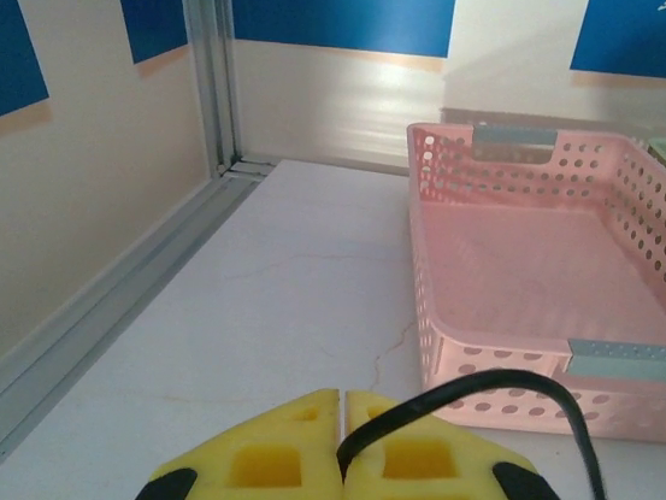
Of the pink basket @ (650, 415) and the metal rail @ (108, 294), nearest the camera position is the pink basket.
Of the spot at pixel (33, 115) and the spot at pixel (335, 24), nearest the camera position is the spot at pixel (33, 115).
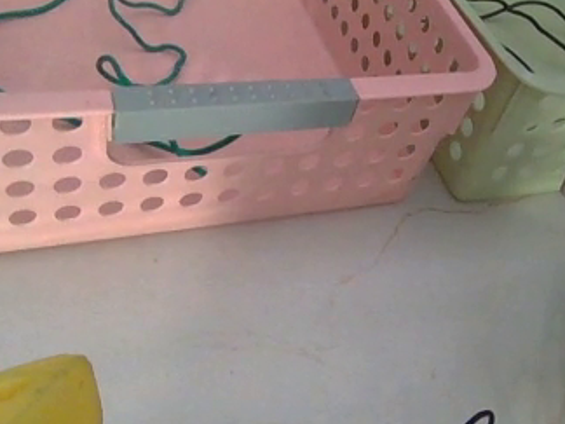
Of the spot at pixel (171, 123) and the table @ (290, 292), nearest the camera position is the spot at pixel (171, 123).
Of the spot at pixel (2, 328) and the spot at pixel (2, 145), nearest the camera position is the spot at pixel (2, 145).
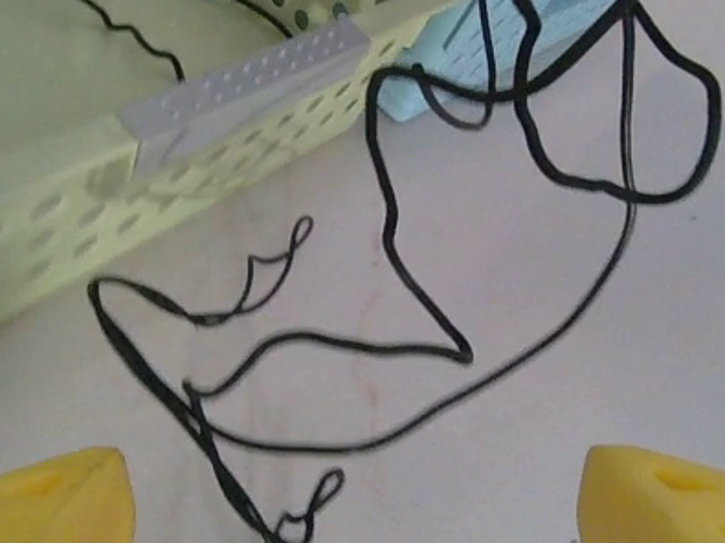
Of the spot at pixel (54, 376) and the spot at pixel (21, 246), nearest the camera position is the spot at pixel (21, 246).
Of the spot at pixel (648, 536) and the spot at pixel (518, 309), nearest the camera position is the spot at pixel (648, 536).
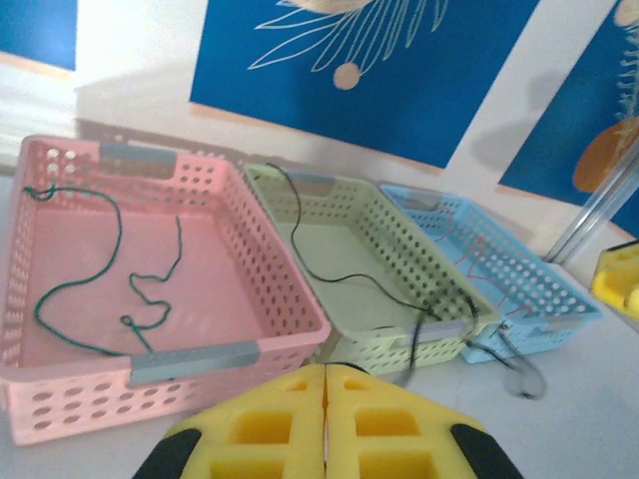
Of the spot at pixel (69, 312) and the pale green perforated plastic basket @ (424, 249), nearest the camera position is the spot at pixel (69, 312).
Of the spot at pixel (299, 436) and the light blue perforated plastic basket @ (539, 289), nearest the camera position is the spot at pixel (299, 436).
